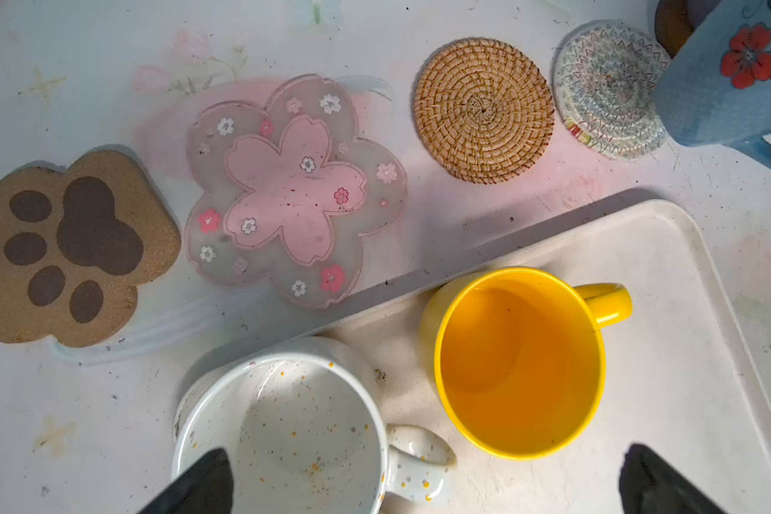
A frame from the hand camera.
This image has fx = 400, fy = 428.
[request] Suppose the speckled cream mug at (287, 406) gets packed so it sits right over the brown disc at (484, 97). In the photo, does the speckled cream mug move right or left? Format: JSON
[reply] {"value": "right"}
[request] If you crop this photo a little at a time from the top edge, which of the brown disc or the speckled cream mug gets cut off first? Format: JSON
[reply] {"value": "the brown disc"}
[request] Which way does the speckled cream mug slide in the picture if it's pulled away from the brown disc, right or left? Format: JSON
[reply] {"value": "left"}
